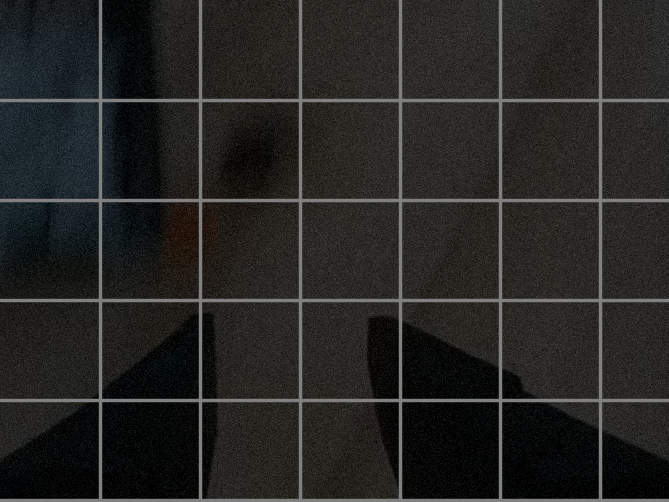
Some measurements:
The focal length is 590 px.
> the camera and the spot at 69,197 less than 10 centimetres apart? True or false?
false
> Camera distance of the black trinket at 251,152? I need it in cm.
About 23.8 centimetres from the camera.
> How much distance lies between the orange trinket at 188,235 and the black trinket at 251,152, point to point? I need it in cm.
I get 4.4 centimetres.
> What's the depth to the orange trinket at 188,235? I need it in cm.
Roughly 22.1 centimetres from the viewpoint.
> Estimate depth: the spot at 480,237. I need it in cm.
Roughly 26.0 centimetres.
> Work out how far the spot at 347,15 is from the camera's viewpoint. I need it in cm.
Estimated at 26.6 centimetres.
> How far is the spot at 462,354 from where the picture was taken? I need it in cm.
9.3 centimetres from the camera.
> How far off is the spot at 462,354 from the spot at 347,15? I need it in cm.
Roughly 21.2 centimetres in a straight line.
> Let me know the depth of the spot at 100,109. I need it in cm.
It's 21.1 centimetres away.
